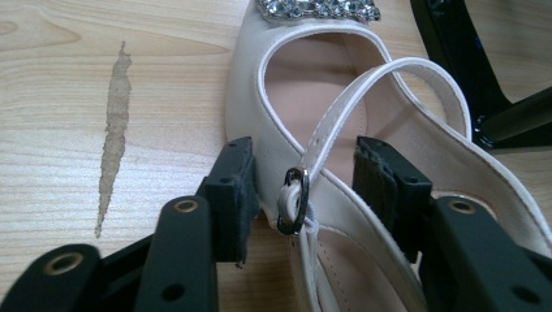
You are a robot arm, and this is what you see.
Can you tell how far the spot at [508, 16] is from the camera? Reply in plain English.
The z-distance from the camera to the spot at [508, 16] is 24.2 cm.
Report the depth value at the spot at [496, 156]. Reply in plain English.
The distance between the lens and the spot at [496, 156] is 18.4 cm.
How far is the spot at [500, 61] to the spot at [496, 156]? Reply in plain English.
The 3D distance between the spot at [500, 61] and the spot at [496, 156] comes to 8.7 cm.
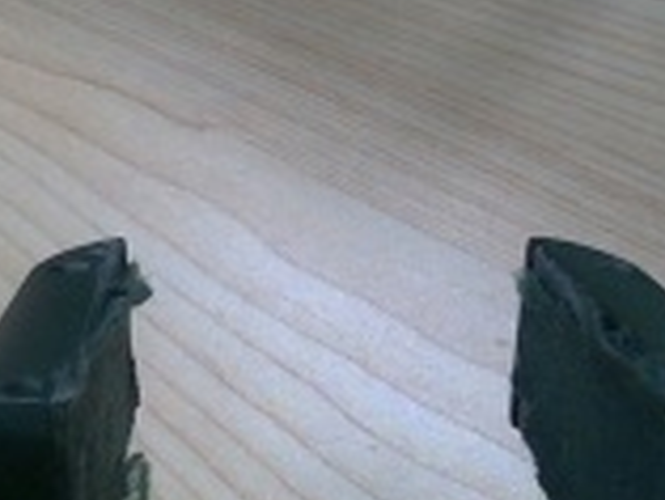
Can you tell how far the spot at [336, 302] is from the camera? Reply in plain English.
The z-distance from the camera to the spot at [336, 302] is 18.6 cm.
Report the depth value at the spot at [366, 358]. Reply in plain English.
The distance between the lens and the spot at [366, 358] is 17.8 cm.
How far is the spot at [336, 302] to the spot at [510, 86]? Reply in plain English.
The 3D distance between the spot at [336, 302] and the spot at [510, 86] comes to 6.1 cm.
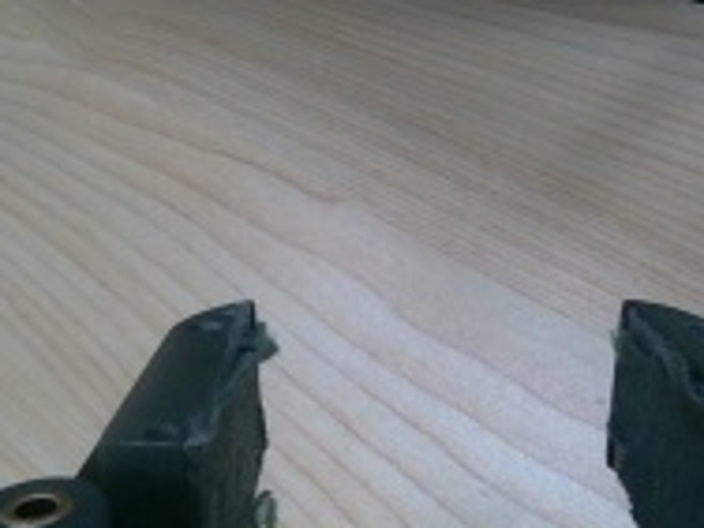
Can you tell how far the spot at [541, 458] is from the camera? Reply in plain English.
The z-distance from the camera to the spot at [541, 458] is 16.3 cm.
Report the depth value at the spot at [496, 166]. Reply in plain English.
The distance between the lens and the spot at [496, 166] is 20.6 cm.
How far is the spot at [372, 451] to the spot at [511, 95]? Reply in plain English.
The 3D distance between the spot at [372, 451] and the spot at [511, 95] comes to 10.2 cm.
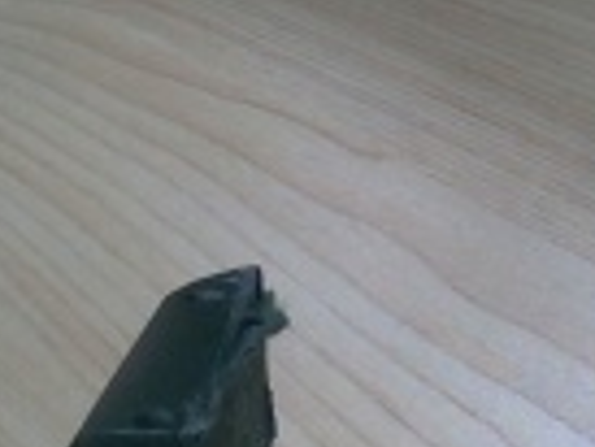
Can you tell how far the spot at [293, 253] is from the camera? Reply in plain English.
The z-distance from the camera to the spot at [293, 253] is 21.3 cm.
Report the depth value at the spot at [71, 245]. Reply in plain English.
The distance between the lens and the spot at [71, 245] is 24.3 cm.
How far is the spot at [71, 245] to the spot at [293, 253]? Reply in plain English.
The 3D distance between the spot at [71, 245] and the spot at [293, 253] comes to 6.2 cm.
